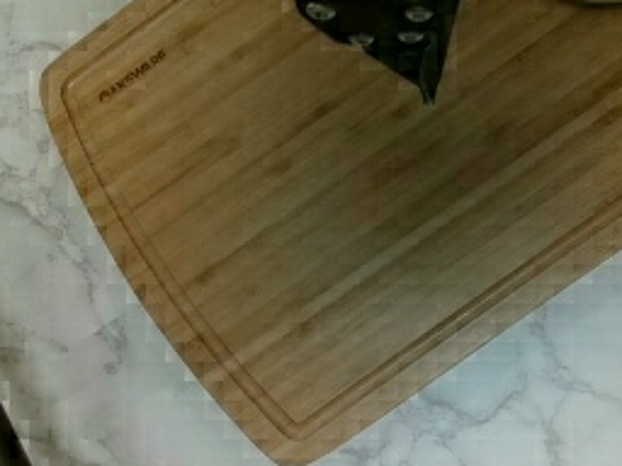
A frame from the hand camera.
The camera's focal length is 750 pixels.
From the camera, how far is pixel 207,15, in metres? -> around 0.466 metres
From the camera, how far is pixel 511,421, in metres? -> around 0.421 metres
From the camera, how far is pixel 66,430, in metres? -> around 0.477 metres
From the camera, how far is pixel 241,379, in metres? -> around 0.439 metres
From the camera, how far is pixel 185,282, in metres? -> around 0.452 metres
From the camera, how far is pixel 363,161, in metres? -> around 0.437 metres
